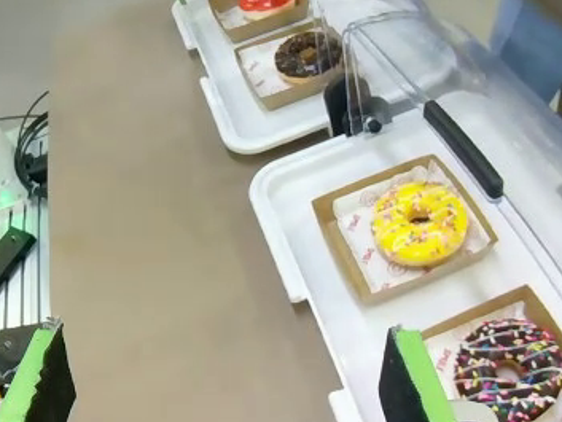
Please compute the straight-line distance between the surface at (81, 233) and the surface at (26, 26). Answer in mm. Roughly is fine. Tell me briefly. Approximately 2963 millimetres.
Say the depth of the surface at (362, 137). Answer in mm. Roughly is fine. Answer in a sentence. I'd say 643 millimetres.
Compared with the surface at (220, 349), is the surface at (518, 102) closer to the camera? Answer yes or no. yes
please estimate depth for the surface at (81, 233)
Answer in mm. Roughly is fine. Answer in a sentence. Its depth is about 676 millimetres.
